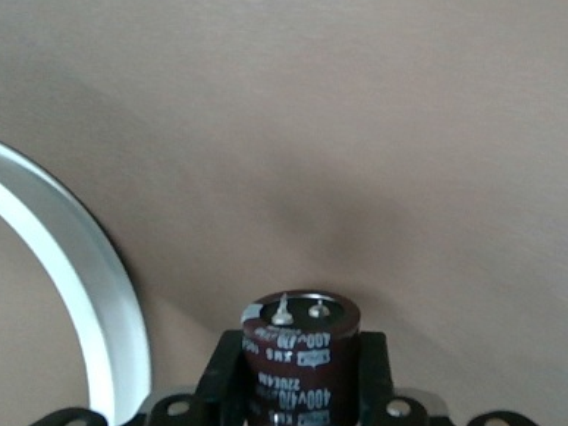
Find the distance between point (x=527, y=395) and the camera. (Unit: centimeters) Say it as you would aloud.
eighteen centimetres

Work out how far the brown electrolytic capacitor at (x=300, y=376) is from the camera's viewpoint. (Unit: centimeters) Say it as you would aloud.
fourteen centimetres

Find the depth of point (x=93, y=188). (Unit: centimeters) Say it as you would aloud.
nineteen centimetres

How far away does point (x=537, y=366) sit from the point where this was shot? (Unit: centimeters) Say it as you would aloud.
eighteen centimetres

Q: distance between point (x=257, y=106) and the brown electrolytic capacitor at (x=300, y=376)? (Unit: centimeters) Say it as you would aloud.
eight centimetres

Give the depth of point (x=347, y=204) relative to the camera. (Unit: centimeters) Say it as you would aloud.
eighteen centimetres

